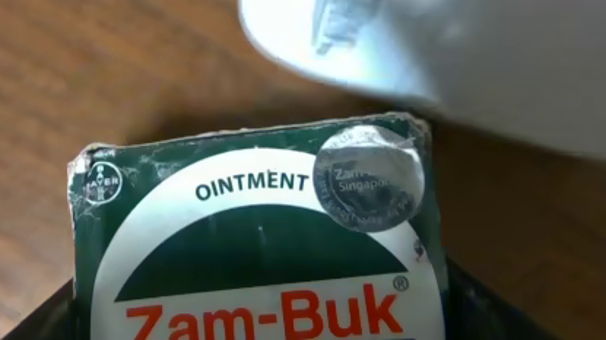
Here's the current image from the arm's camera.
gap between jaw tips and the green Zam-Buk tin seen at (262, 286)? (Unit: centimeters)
The gap between the jaw tips and the green Zam-Buk tin is about 2.5 cm.

